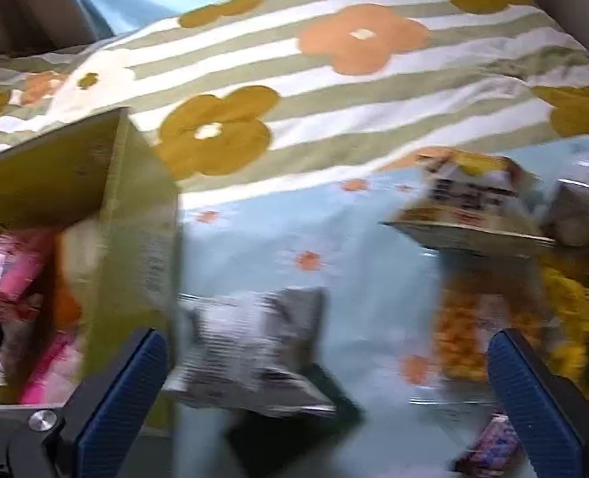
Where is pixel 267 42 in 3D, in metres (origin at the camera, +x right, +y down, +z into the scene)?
(-0.070, -0.462, 0.899)

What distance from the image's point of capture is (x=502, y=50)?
725 mm

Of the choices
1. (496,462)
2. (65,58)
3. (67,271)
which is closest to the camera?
(496,462)

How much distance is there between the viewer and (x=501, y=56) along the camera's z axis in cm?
71.6

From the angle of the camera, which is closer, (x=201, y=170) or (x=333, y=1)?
(x=201, y=170)

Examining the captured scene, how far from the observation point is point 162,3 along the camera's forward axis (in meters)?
1.315

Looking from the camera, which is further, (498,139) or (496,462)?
(498,139)

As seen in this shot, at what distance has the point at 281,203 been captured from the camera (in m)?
0.410

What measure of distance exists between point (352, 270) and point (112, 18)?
1.540 m

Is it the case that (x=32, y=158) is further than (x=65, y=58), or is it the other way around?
(x=65, y=58)

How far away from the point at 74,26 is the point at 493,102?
1464 mm

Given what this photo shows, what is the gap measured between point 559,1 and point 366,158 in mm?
886

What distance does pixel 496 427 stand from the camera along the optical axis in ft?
0.762

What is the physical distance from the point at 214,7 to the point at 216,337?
1.099 meters

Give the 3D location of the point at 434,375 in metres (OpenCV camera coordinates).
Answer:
(0.101, 0.101, 0.278)

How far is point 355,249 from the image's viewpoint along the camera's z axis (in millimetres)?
354

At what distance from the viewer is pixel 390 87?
742 millimetres

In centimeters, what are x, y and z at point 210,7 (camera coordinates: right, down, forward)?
(-26.0, -67.5, 106.3)

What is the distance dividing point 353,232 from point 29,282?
0.321 meters

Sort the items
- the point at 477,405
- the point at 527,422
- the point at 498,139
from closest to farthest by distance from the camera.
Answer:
the point at 527,422 → the point at 477,405 → the point at 498,139

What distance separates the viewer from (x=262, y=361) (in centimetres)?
24.9

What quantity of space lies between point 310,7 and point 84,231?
865 mm

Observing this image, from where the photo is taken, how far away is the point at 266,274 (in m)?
0.359
